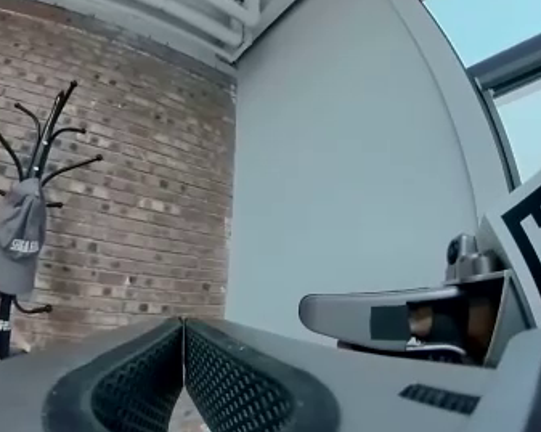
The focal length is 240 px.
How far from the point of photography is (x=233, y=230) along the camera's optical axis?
133.6 cm

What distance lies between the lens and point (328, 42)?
1155 mm

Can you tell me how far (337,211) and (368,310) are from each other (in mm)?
870

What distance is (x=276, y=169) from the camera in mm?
1238

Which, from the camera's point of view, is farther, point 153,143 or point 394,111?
point 153,143

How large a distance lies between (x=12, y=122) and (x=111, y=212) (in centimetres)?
60.9

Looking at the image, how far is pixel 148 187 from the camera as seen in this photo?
101.7cm

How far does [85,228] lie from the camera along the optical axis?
0.78 m

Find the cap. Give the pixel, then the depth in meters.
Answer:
[18, 243], 0.327 meters

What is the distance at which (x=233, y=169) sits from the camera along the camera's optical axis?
1430mm

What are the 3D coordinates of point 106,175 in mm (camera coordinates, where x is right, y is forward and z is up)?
(-697, 873, 176)

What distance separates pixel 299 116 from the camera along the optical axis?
47.51 inches

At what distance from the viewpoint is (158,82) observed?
114.7 cm

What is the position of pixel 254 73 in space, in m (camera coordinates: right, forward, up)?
(-0.057, 1.500, 0.950)

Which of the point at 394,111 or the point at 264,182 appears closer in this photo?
the point at 394,111

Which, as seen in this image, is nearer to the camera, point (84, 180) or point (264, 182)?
point (84, 180)

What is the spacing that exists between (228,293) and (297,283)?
16.21 inches

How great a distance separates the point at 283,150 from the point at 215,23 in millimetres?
832
